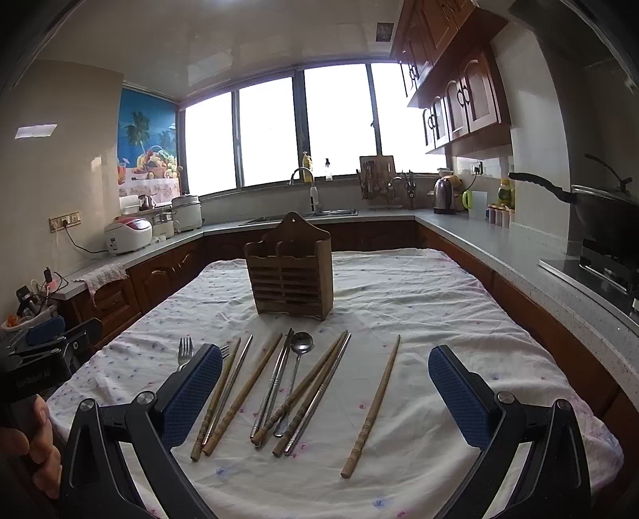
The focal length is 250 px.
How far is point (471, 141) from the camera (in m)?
1.10
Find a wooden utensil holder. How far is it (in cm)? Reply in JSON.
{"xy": [290, 275], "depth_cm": 41.9}
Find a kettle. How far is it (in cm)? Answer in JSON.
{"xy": [443, 196], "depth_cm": 134.1}
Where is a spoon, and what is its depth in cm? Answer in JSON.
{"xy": [301, 343], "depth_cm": 34.8}
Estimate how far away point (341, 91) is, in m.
1.76
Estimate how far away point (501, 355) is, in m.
0.26
